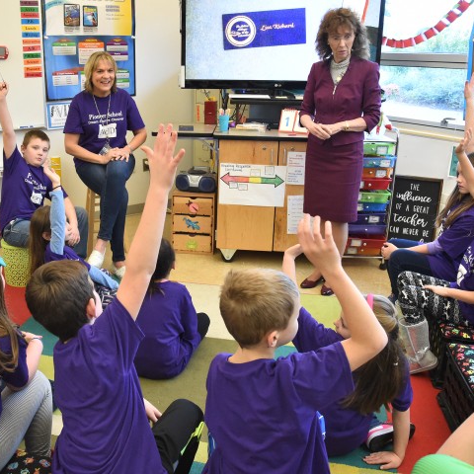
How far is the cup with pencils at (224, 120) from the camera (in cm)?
392.2
